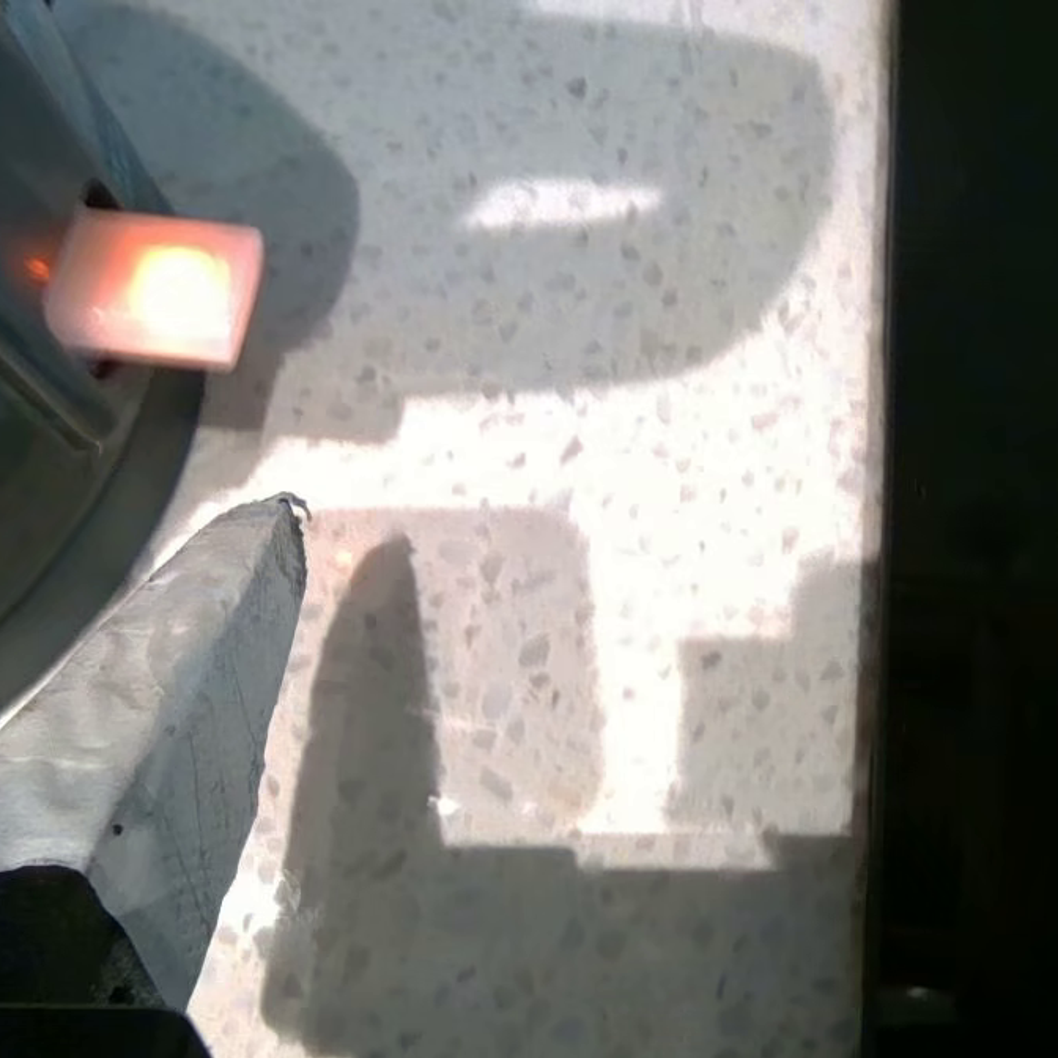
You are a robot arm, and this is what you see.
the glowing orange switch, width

25 mm

